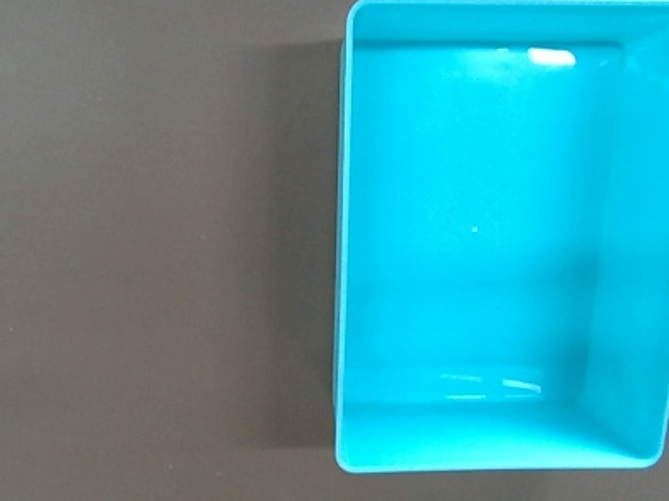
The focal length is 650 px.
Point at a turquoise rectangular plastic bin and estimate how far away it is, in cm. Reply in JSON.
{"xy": [525, 138], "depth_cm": 51.4}
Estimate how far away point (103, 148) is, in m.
0.51
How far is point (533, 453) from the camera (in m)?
0.48
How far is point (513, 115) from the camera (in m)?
0.51
